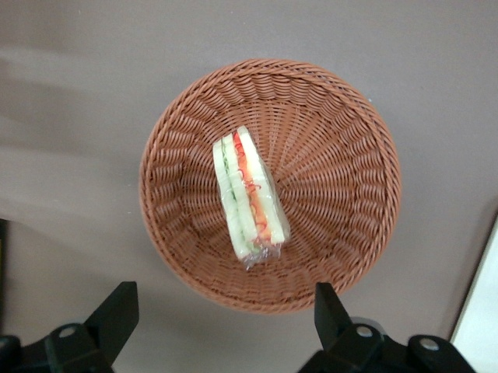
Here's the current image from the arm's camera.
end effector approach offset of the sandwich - 13.8 centimeters
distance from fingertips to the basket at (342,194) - 25.0 centimeters
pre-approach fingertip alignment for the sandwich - right: 1.1 centimeters, up: 2.6 centimeters
